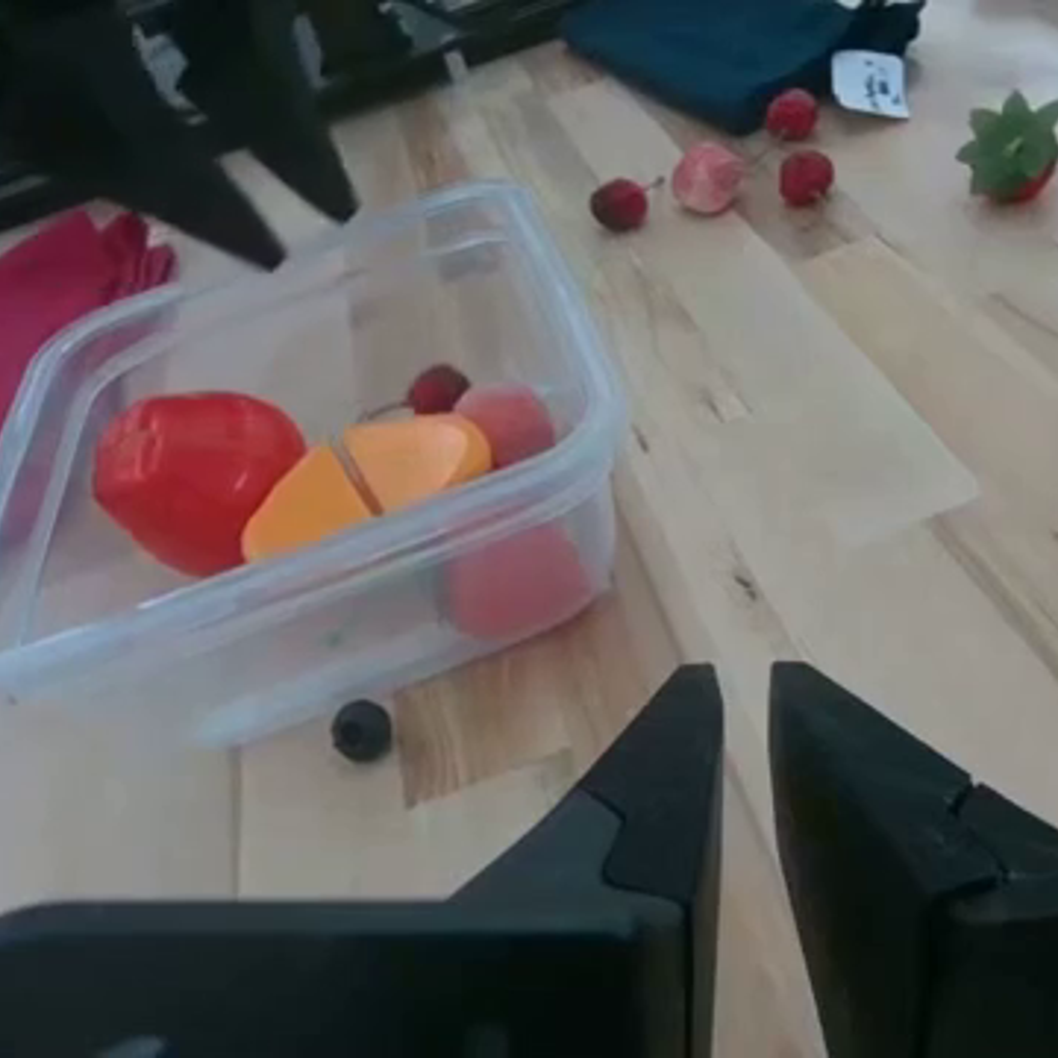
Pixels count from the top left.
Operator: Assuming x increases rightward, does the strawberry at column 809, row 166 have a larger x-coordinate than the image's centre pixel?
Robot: yes
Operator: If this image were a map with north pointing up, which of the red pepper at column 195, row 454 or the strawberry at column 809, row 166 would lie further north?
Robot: the strawberry
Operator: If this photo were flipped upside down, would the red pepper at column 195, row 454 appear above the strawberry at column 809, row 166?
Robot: yes
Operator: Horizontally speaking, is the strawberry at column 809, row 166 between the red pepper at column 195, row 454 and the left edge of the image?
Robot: no
